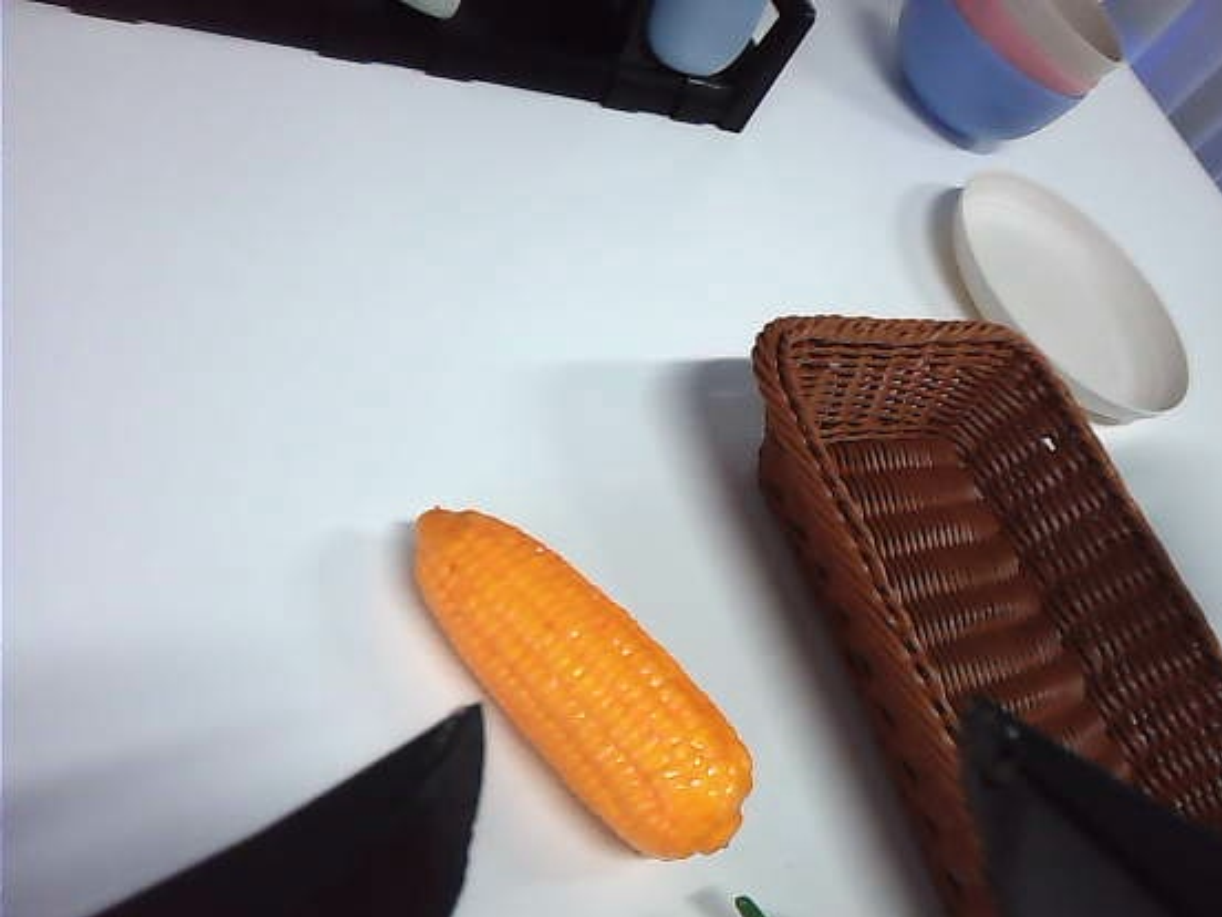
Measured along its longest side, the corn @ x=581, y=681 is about 14.0 cm.
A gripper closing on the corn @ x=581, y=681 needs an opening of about 5.0 cm.
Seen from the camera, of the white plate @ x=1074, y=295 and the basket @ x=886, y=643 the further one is the white plate.
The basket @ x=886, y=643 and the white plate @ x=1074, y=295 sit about 45.6 cm from each other.
